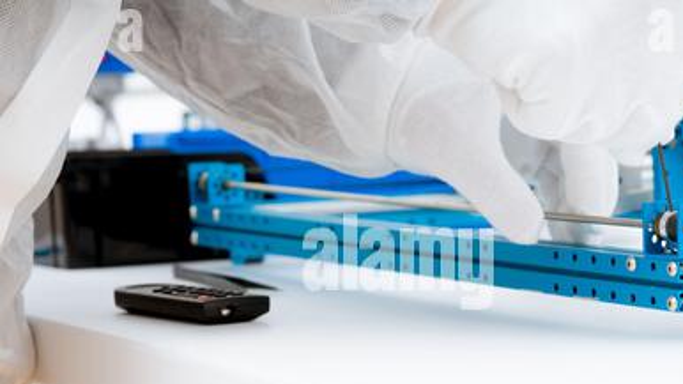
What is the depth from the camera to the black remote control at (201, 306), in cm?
116.8
